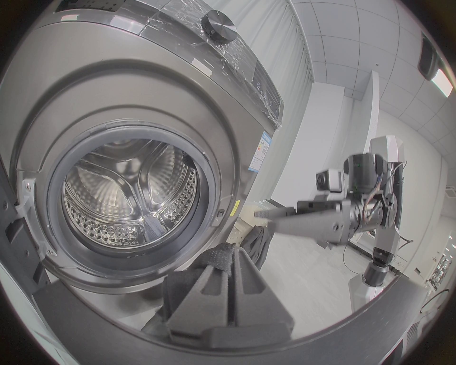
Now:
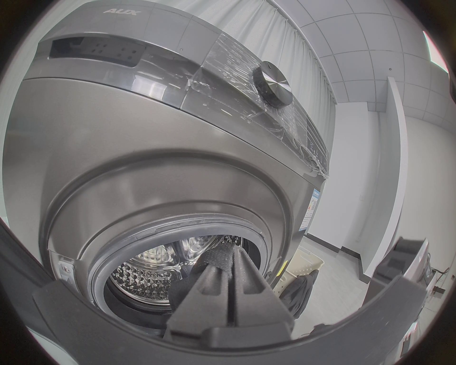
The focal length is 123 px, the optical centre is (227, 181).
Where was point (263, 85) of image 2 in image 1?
[207, 24]
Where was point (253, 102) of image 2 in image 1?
[196, 34]
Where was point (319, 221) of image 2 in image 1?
[281, 188]
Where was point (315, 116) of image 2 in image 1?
[288, 87]
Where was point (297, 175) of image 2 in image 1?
[241, 106]
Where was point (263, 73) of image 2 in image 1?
[209, 16]
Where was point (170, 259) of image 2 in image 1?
[132, 211]
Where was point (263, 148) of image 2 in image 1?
[204, 70]
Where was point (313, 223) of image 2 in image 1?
[276, 190]
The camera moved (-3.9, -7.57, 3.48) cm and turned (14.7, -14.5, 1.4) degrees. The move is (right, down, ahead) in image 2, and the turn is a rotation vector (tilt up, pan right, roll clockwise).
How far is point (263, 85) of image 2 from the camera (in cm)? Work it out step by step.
In image 1: (207, 24)
Lens distortion: too large to triangulate
Depth by eye ≈ 10.5 cm
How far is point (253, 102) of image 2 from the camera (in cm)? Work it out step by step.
In image 1: (196, 34)
Lens distortion: too large to triangulate
Depth by eye ≈ 10.9 cm
